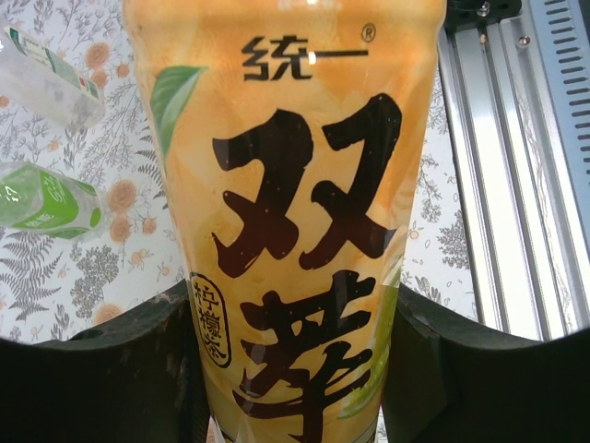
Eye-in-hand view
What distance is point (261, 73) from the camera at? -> about 5.0 centimeters
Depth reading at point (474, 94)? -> about 35.1 centimeters
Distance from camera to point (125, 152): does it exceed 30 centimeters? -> yes
